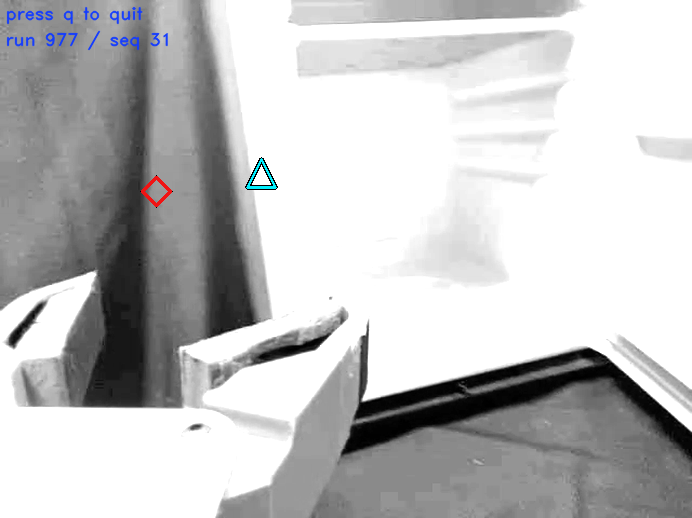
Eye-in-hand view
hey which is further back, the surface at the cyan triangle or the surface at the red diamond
the surface at the red diamond

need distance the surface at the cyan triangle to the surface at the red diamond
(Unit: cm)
30.9 centimetres

